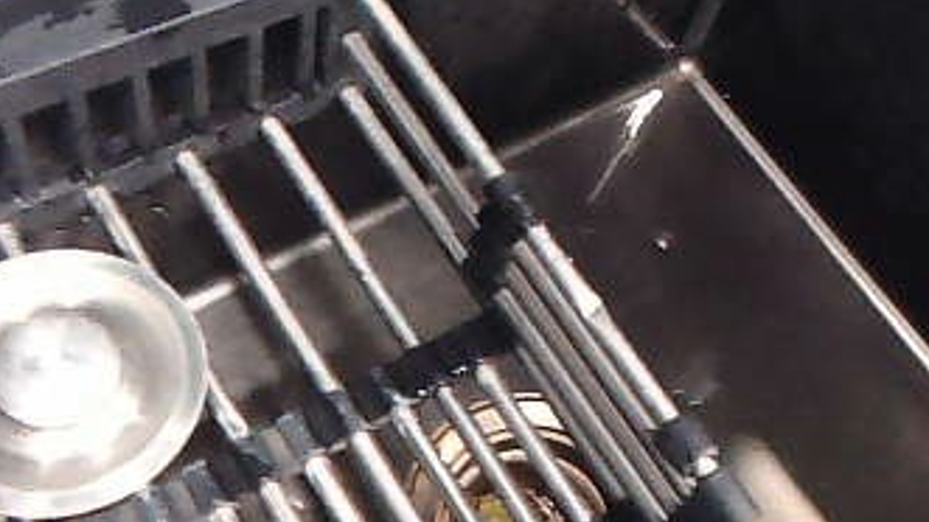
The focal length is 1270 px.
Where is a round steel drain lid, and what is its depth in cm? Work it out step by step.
Location: (51, 380)
Edge pixels: (50, 251), (50, 517)
Size in the image = 517 - 251 = 266 px
Physical size ≈ 8.5 cm
Distance from the camera = focal length × physical size / size in the image = 1270 × 8.5 / 266 = 40.6 cm
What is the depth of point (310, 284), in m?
0.570
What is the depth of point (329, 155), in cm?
50.4
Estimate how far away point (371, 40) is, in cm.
45.0
